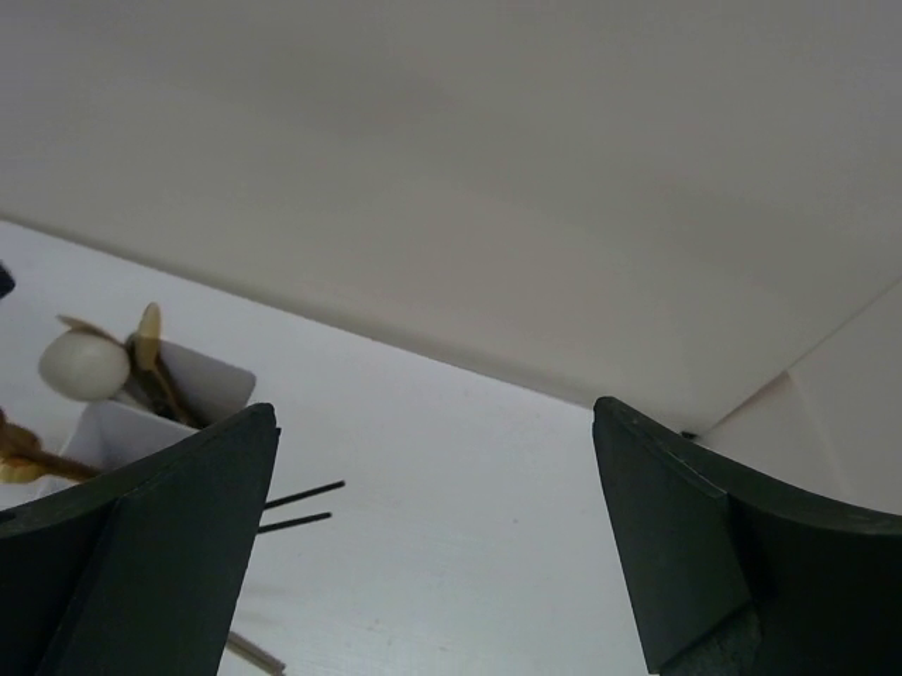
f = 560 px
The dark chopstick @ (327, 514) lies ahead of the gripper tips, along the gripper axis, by 11.4 cm.
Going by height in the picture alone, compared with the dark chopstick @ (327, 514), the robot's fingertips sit higher.
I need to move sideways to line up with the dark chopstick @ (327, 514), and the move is 10.4 cm to the left.
